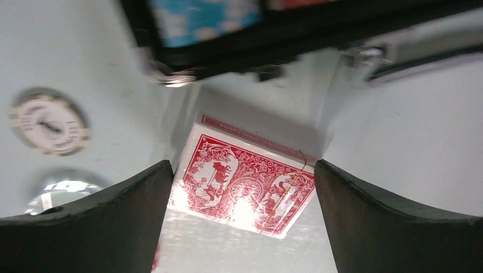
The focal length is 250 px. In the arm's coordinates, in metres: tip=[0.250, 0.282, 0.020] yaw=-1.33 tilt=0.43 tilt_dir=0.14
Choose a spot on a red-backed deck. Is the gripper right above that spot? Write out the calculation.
Red-backed deck: pixel (245, 190)
Where the gripper would land: (242, 166)
Error right in the image ≈ 0.002 m
Error up in the image ≈ -0.015 m
Image right, in the arm's axes = (cos(yaw), sin(yaw)) = (cos(-1.33), sin(-1.33)) = (0.238, -0.971)
Image up, in the arm's axes = (-sin(yaw), cos(yaw)) = (0.971, 0.238)
Move = error right × image right + error up × image up = 0.002 × (0.238, -0.971) + (-0.015) × (0.971, 0.238) = (-0.014, -0.006) m
Goal = tip + move = (0.250, 0.282) + (-0.014, -0.006) = (0.236, 0.276) m
Distance to move = √((-0.014)² + (-0.006)²) = 0.015 m
Lined up (within 0.02 m)? 0.015 < 0.02, so yes
